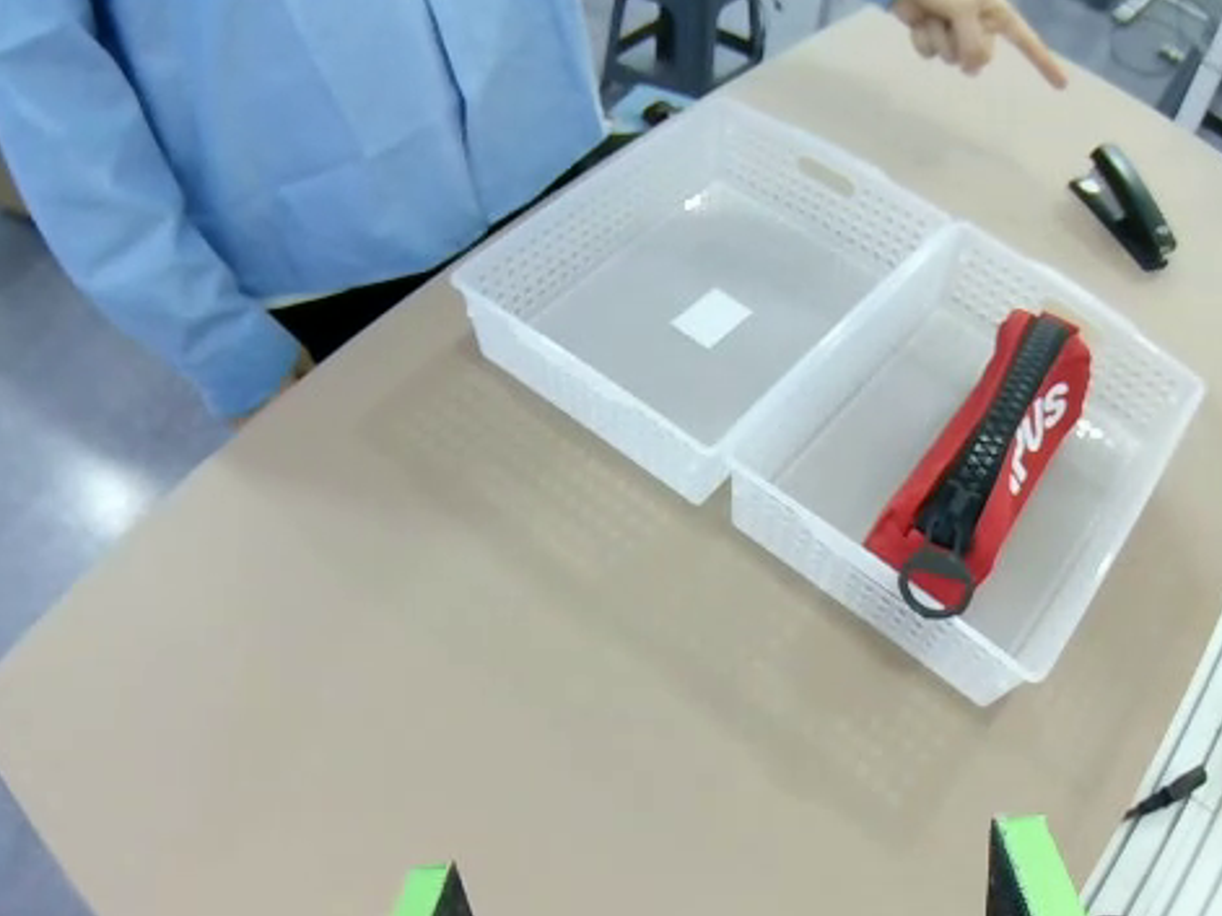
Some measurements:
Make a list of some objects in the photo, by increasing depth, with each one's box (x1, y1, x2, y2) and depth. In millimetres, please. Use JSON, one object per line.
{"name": "red pencil case", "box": [867, 309, 1090, 618], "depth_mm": 489}
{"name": "white plastic basket", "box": [732, 226, 1204, 706], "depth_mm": 602}
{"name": "white plastic basket", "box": [451, 99, 947, 501], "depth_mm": 660}
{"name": "black stapler", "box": [1069, 143, 1175, 270], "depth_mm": 718}

